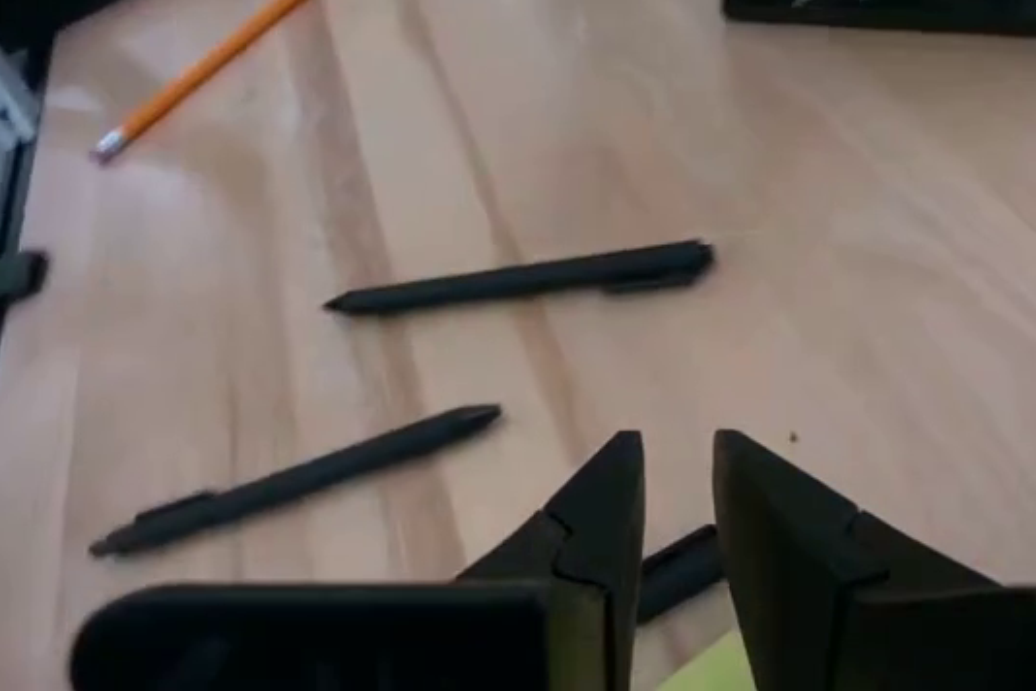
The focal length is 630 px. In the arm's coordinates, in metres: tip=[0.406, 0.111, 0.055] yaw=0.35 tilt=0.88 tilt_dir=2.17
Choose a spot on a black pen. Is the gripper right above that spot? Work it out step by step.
Black pen: at (674, 571)
Spot straight below the gripper: (726, 530)
Gap right in the picture ≈ -0.013 m
Gap up in the picture ≈ -0.010 m
Picture right, in the arm's axes = (cos(yaw), sin(yaw)) = (cos(0.35), sin(0.35)) = (0.939, 0.343)
Picture up, in the arm's axes = (-sin(yaw), cos(yaw)) = (-0.343, 0.939)
Move = gap right × picture right + gap up × picture up = -0.013 × (0.939, 0.343) + (-0.010) × (-0.343, 0.939) = (-0.009, -0.014) m
New position = tip + move = (0.406, 0.111) + (-0.009, -0.014) = (0.397, 0.097) m
Distance to move = √((-0.009)² + (-0.014)²) = 0.017 m
Lined up (within 0.02 m)? 0.017 < 0.02, so yes
